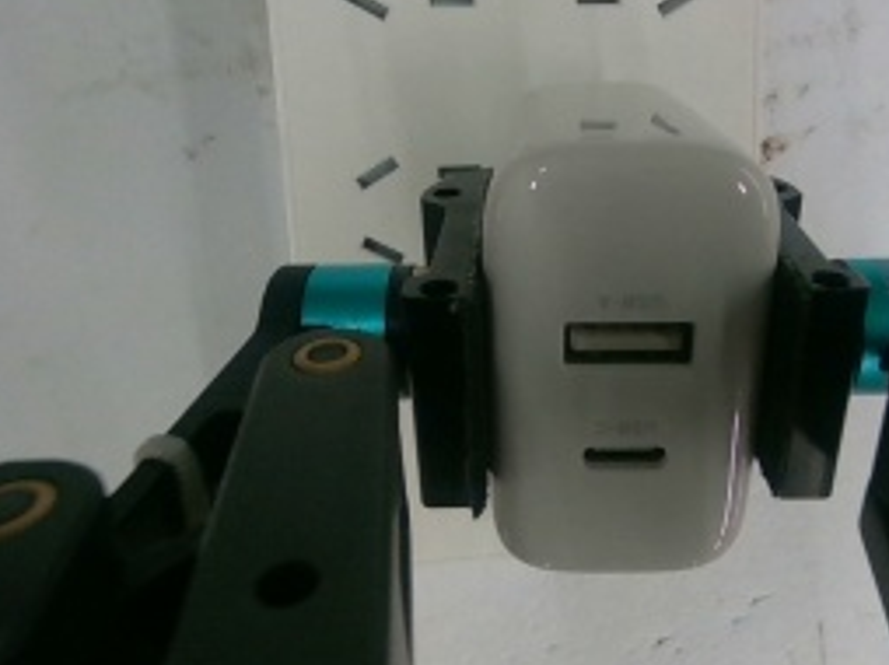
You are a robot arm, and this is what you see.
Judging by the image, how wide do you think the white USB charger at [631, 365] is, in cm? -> I'd say 3.1 cm.
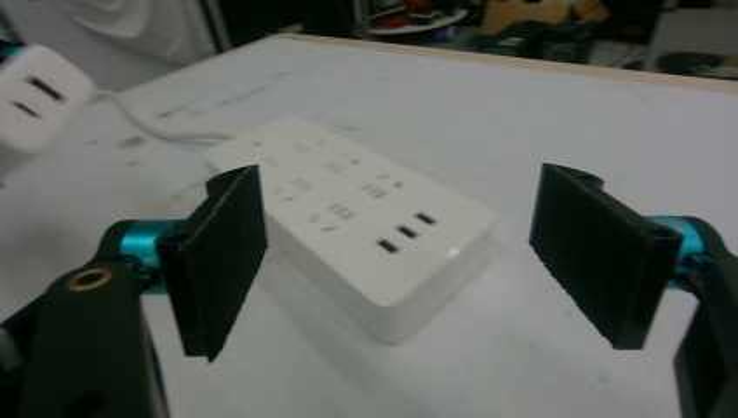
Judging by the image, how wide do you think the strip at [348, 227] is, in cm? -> I'd say 9.1 cm.
